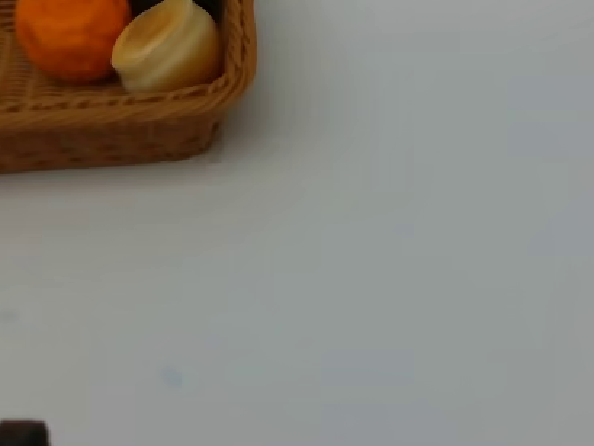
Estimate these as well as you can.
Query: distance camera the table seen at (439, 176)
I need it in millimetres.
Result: Roughly 512 millimetres.
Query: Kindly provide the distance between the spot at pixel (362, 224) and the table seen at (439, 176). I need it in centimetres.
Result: Somewhere around 5.8 centimetres.
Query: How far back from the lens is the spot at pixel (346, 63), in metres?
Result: Maybe 0.590 metres.
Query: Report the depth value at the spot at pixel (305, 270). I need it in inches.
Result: Estimated at 18.6 inches.
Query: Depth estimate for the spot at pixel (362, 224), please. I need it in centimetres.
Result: 49.1 centimetres.
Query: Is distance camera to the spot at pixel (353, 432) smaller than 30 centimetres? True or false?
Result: False
